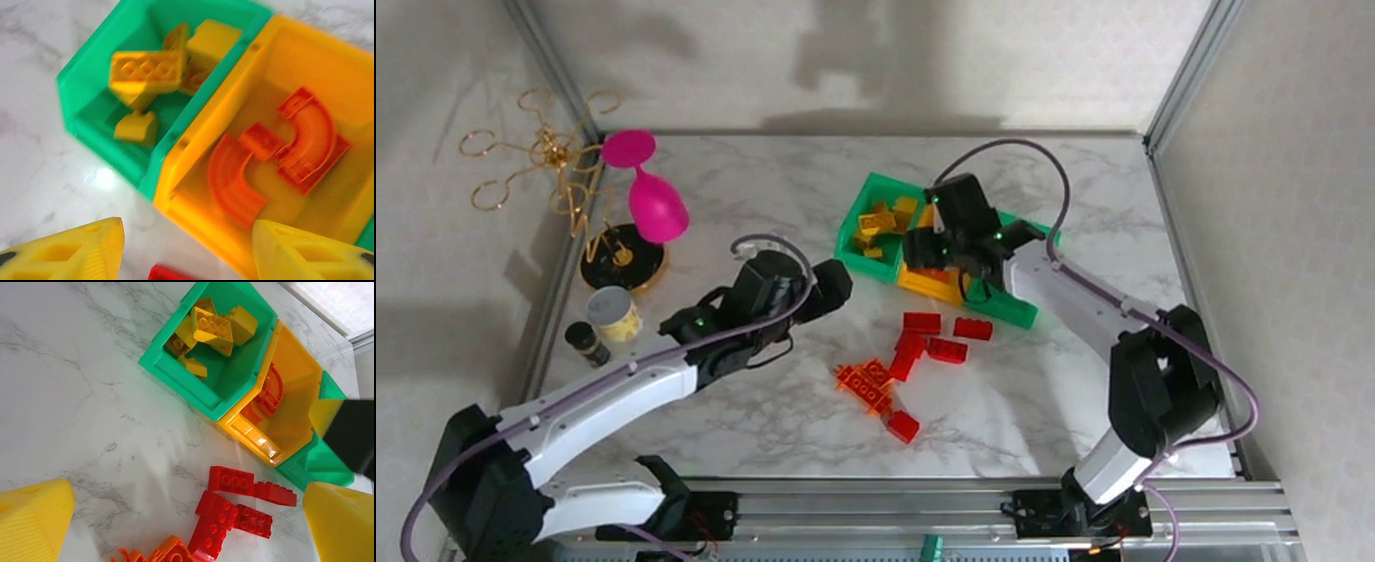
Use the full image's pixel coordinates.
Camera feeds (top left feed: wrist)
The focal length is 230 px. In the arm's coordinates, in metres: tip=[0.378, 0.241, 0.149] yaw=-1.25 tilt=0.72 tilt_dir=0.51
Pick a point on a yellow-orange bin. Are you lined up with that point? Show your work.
Yellow-orange bin: at (198, 175)
Where the gripper would land if it went straight down: (207, 218)
Offset right in the image ≈ -0.011 m
Offset up in the image ≈ 0.040 m
Image right, in the arm's axes = (cos(yaw), sin(yaw)) = (cos(-1.25), sin(-1.25)) = (0.315, -0.949)
Image up, in the arm's axes = (-sin(yaw), cos(yaw)) = (0.949, 0.315)
Move = offset right × image right + offset up × image up = -0.011 × (0.315, -0.949) + 0.040 × (0.949, 0.315) = (0.034, 0.023) m
Target = tip + move = (0.378, 0.241) + (0.034, 0.023) = (0.412, 0.264) m
Distance to move = √(0.034² + 0.023²) = 0.041 m
Lined up (within 0.02 m)? 0.041 ≥ 0.02, so no
